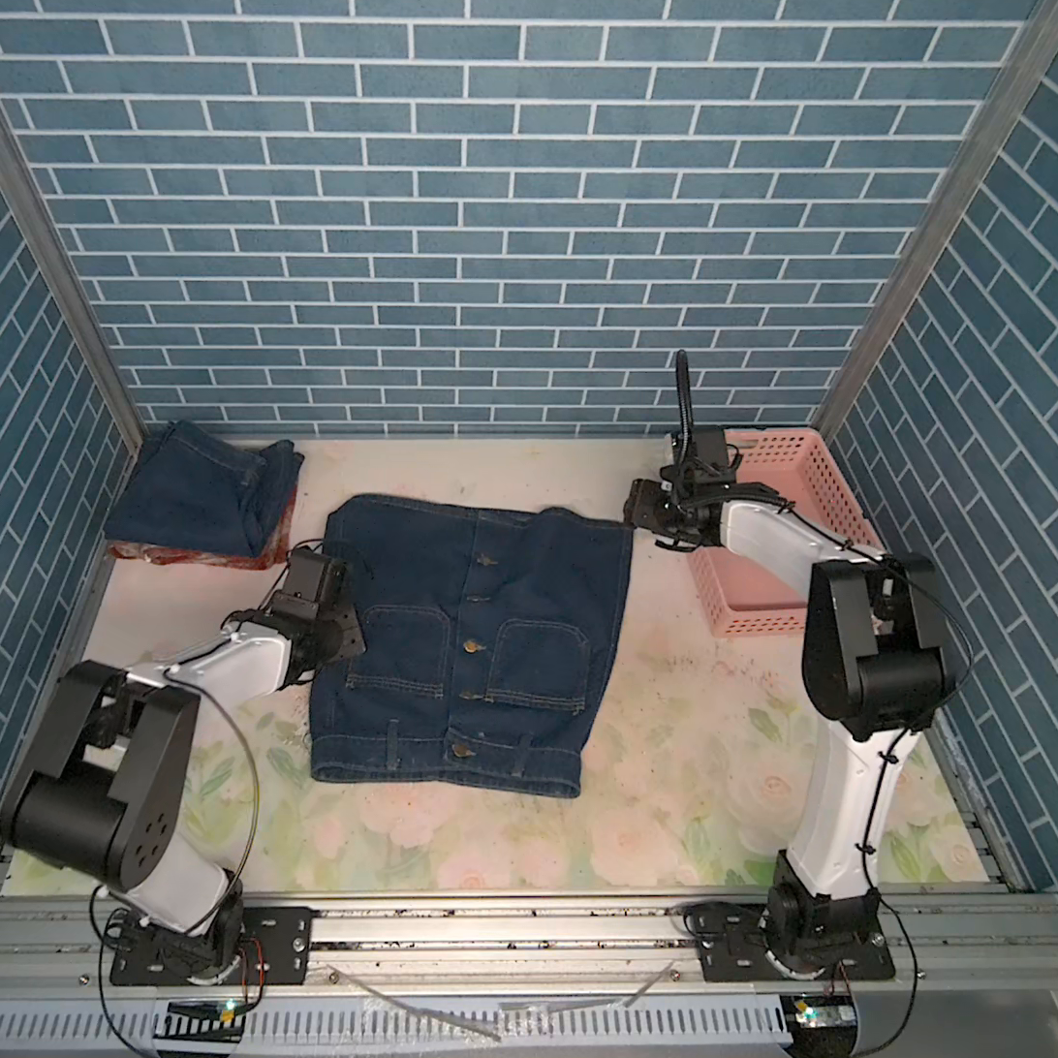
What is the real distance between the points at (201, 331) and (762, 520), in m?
0.86
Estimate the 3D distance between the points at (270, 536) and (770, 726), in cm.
74.1
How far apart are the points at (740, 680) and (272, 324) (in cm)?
85.3
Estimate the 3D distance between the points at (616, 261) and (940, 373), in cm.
46.9
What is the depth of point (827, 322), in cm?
110.6
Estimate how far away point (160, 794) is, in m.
0.47
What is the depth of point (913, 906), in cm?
79.2
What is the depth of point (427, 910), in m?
0.79
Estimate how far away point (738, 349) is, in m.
1.14
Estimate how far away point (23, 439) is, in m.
0.95
